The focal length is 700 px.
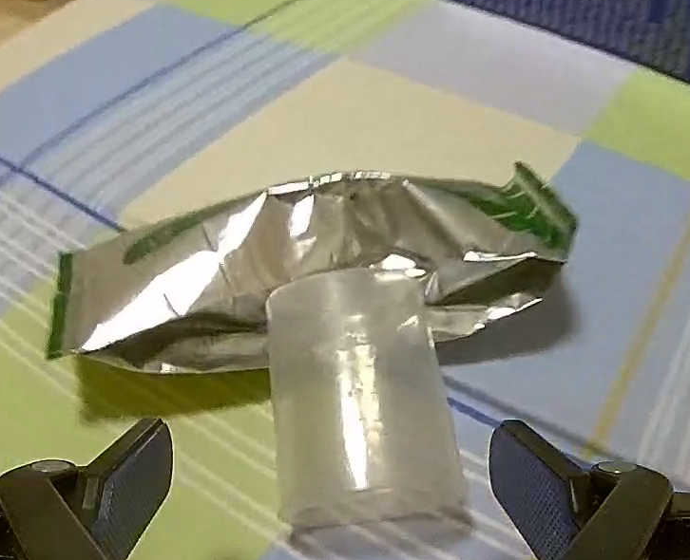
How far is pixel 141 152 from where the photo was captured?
0.33m

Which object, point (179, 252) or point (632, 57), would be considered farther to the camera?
point (632, 57)

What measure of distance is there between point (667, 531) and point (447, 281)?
151 millimetres

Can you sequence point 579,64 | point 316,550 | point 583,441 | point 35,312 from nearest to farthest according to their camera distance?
1. point 316,550
2. point 583,441
3. point 35,312
4. point 579,64

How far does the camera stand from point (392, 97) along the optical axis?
364 mm

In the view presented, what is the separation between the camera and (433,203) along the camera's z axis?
23.9cm

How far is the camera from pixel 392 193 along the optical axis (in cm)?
24.1

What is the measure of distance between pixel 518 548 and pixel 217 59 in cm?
30.9

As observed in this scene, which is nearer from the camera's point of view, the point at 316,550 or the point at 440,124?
the point at 316,550

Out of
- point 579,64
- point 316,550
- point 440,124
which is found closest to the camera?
point 316,550

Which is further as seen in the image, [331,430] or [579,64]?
[579,64]

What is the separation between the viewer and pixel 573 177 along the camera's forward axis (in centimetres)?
32.0

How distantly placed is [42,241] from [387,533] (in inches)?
7.52

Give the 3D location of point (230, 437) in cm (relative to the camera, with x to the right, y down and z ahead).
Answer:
(-3.7, 5.1, 22.7)

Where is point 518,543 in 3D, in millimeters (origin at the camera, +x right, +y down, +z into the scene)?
(53, 80, 201)

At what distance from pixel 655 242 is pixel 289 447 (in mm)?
186

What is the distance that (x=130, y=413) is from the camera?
232 millimetres

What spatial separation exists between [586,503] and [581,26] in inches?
14.90

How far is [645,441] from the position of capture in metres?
0.22

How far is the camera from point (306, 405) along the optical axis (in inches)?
8.12

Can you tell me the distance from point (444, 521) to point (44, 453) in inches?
5.19

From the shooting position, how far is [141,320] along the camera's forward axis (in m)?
0.22

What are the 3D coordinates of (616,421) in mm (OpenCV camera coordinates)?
(93, 49, 229)
